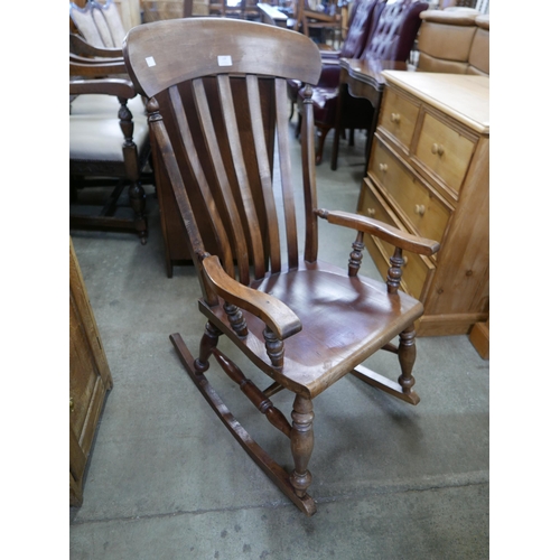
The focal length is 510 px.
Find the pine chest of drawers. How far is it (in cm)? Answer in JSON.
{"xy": [434, 192], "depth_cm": 141.3}
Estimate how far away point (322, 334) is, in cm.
104.9
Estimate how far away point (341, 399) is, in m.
1.35
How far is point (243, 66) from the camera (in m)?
1.09
